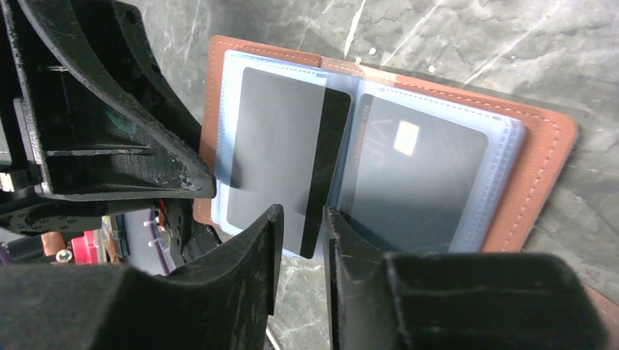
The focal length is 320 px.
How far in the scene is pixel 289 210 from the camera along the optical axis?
0.155 m

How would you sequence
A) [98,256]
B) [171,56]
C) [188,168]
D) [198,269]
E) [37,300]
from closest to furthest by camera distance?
1. [37,300]
2. [198,269]
3. [188,168]
4. [171,56]
5. [98,256]

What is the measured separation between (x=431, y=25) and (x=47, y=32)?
0.516ft

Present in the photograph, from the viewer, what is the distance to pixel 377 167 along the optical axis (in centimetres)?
12.2

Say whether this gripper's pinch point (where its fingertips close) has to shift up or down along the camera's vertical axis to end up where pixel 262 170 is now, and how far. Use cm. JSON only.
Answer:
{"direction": "up", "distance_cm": 2.0}

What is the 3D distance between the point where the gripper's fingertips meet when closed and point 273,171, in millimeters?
25

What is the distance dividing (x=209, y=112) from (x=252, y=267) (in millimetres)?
102

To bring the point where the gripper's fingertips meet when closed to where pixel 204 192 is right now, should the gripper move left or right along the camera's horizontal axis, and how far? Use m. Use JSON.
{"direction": "left", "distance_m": 0.051}

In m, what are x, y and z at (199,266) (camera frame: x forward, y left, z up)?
(0.081, 0.030, -0.024)

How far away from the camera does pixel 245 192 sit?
16.4cm

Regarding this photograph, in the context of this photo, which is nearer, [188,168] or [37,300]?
[37,300]

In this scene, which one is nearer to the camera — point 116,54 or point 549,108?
point 549,108

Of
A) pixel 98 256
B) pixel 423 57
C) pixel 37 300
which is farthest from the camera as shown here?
pixel 98 256

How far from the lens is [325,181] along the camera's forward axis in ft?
0.464

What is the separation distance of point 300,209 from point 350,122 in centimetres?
4.9

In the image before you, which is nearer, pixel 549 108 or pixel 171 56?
pixel 549 108

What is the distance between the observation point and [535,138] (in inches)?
3.38

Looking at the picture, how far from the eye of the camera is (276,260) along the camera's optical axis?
13.2cm

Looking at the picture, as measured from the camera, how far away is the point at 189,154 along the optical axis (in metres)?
0.158

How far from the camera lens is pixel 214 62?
0.506 feet

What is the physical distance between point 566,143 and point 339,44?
0.098m

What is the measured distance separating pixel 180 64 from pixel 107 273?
1.037ft

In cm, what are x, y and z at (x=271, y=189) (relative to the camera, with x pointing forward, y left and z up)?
(15.7, 2.1, -0.8)

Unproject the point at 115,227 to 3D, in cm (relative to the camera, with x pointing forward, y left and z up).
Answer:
(69.3, 44.0, -12.0)

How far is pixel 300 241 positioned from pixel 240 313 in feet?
0.282

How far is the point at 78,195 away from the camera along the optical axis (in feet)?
0.509

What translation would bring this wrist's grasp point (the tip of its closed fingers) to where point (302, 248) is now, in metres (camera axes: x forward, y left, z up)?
(0.009, 0.001, -0.019)
